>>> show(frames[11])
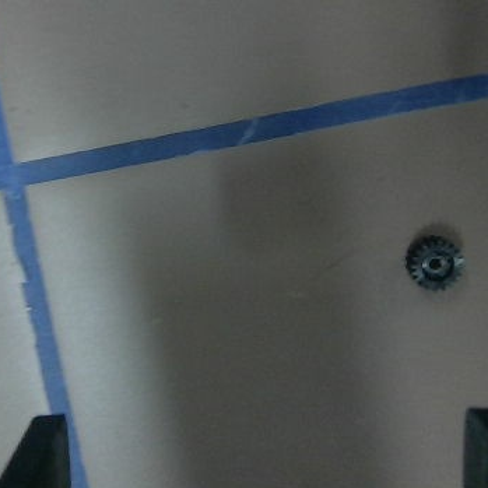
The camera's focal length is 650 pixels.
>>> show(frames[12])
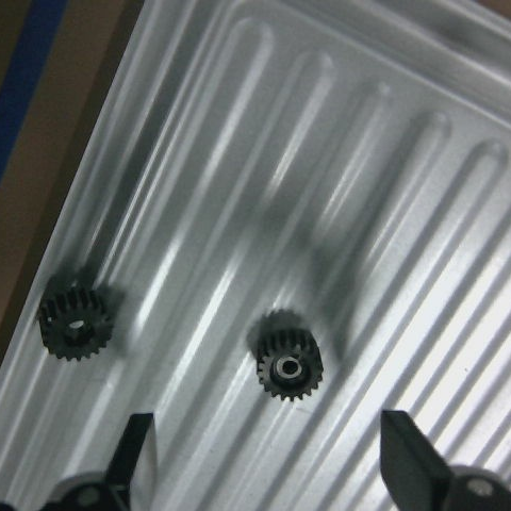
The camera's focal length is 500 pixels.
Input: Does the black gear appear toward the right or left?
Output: left
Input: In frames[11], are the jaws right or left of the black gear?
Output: left
